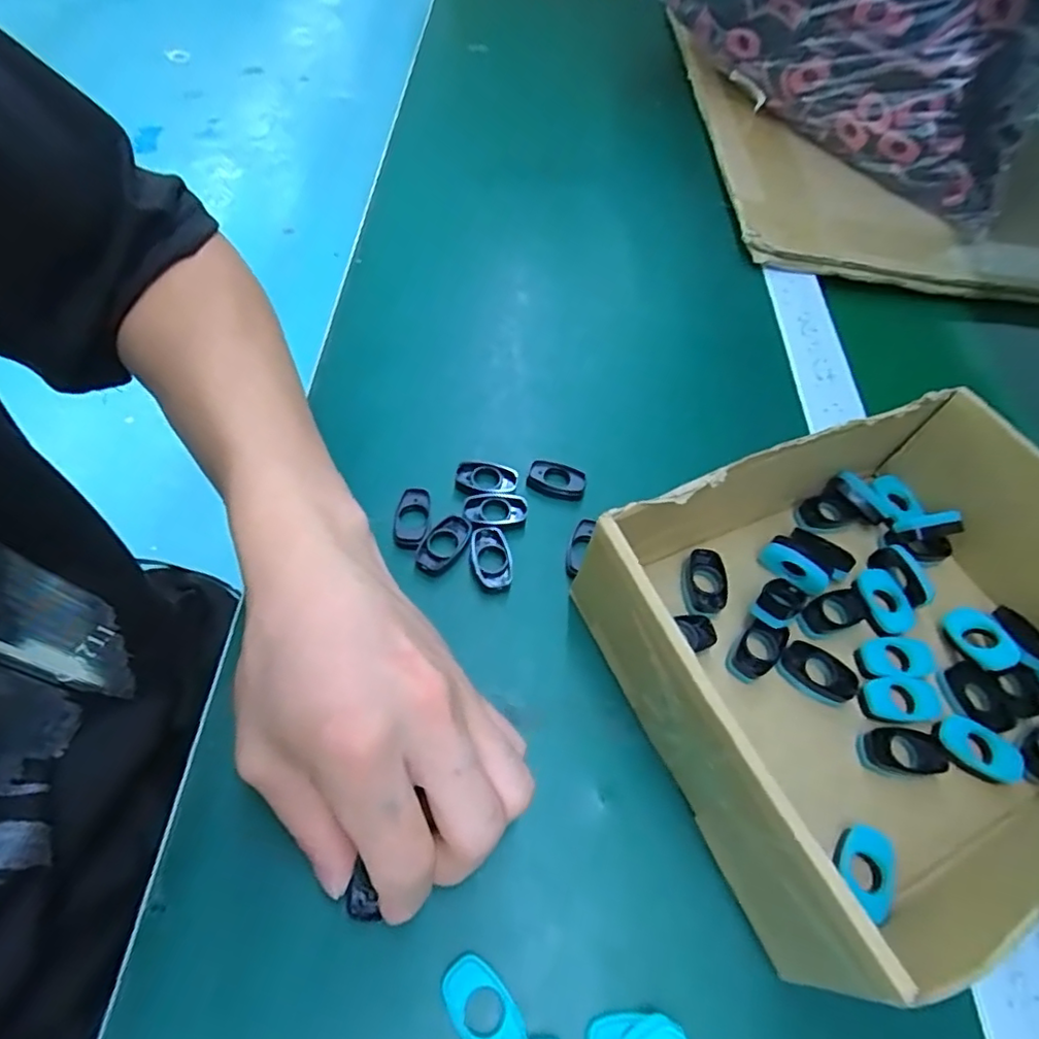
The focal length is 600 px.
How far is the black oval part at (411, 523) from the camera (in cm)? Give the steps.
Edges: (415, 487), (409, 550)
Physical size ≈ 3.1 cm
Apparent size = sqrt((415 - 409)^2 + (550 - 487)^2) = 63 px
Depth = focal length * physical size / apparent size = 600 * 3.1 / 63 = 29.5 cm
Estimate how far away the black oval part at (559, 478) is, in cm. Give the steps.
Edges: (527, 474), (585, 489)
Physical size ≈ 3.2 cm
Apparent size = sqrt((585 - 527)^2 + (489 - 474)^2) = 60 px
Depth = focal length * physical size / apparent size = 600 * 3.2 / 60 = 32.0 cm
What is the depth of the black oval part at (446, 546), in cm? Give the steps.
Edges: (462, 518), (424, 574)
Physical size ≈ 3.3 cm
Apparent size = sqrt((462 - 424)^2 + (574 - 518)^2) = 68 px
Depth = focal length * physical size / apparent size = 600 * 3.3 / 68 = 29.1 cm
